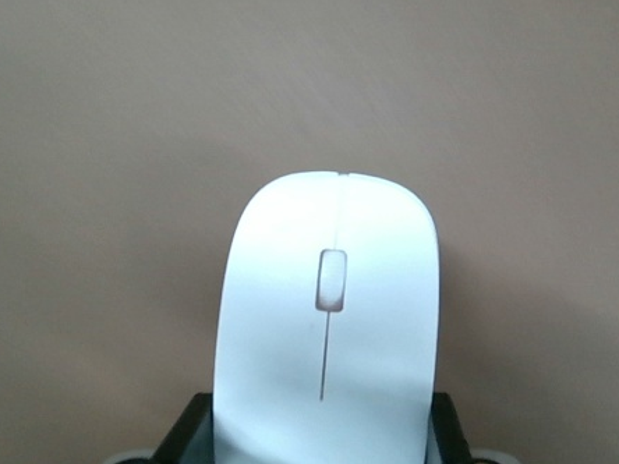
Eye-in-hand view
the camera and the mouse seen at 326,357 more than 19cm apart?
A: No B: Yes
A
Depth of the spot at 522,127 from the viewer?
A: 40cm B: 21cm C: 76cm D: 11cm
B
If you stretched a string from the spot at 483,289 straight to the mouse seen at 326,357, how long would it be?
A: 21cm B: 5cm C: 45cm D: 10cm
D
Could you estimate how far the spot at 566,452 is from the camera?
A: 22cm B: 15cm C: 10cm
A
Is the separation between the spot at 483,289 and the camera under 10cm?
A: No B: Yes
A
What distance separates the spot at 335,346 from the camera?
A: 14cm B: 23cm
A
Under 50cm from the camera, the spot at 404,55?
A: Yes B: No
A
